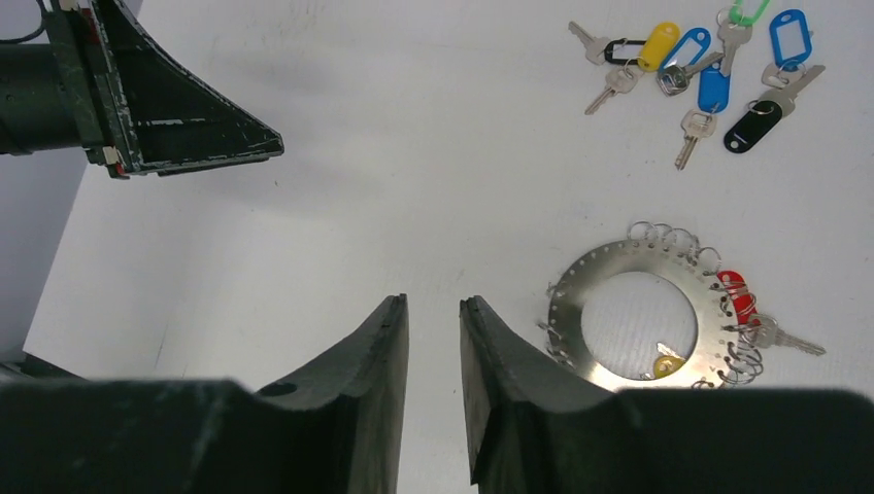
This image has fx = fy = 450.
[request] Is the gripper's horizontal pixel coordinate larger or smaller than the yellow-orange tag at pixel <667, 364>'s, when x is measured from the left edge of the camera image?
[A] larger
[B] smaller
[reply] [B] smaller
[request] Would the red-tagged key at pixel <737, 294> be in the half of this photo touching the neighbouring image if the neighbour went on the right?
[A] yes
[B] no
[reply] [A] yes
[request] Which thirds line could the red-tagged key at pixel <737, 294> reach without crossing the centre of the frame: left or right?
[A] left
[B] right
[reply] [B] right
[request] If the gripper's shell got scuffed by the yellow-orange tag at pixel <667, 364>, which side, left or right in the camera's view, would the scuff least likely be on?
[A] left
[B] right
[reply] [A] left
